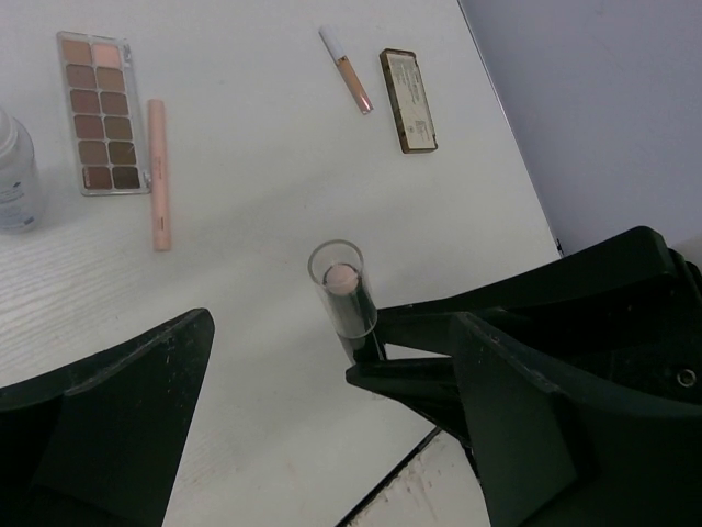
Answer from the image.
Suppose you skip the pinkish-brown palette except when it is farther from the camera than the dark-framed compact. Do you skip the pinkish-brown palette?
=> Yes
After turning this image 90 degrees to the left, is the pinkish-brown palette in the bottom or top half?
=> Bottom
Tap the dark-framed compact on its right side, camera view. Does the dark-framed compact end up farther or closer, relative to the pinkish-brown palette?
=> Closer
